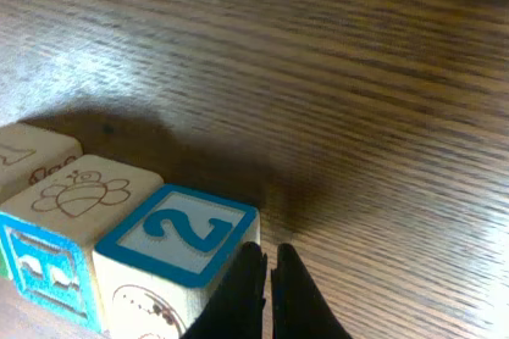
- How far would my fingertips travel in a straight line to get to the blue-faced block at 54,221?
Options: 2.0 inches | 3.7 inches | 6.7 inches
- 2.0 inches
